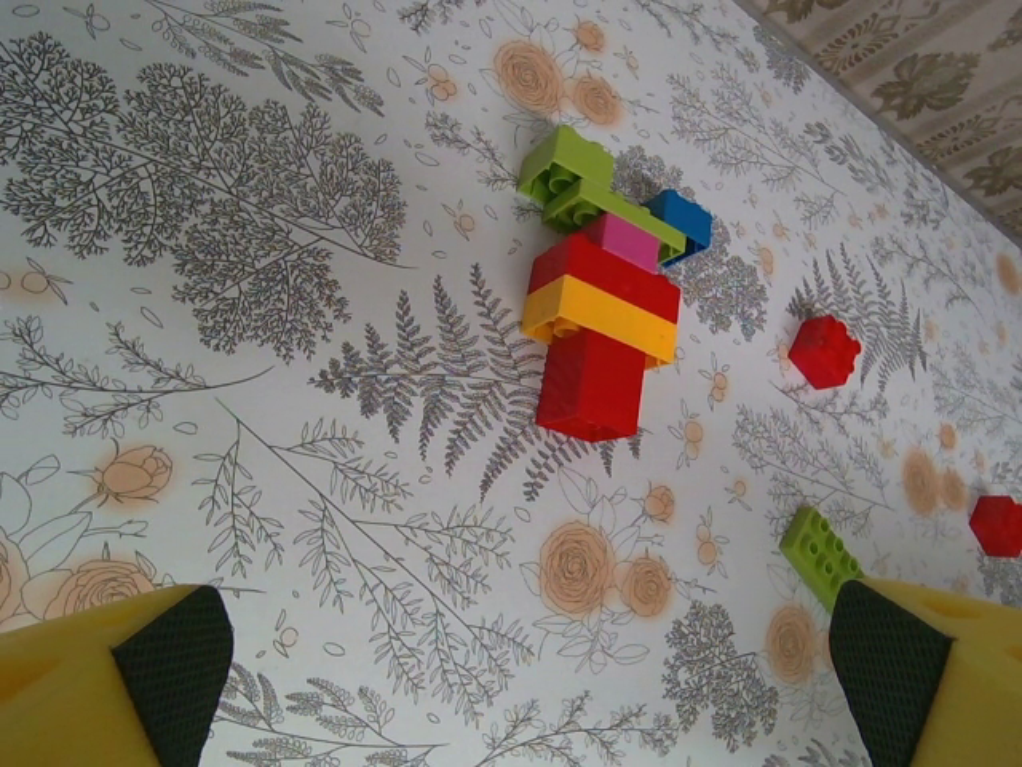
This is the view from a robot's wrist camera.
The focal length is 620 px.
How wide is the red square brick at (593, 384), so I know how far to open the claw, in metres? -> 0.04 m
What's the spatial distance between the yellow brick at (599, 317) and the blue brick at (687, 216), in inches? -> 3 in
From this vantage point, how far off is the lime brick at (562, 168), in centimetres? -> 27 cm
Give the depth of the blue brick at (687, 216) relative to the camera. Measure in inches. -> 12 in
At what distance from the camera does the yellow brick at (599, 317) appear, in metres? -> 0.26 m
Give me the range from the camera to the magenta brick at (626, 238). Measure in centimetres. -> 28 cm
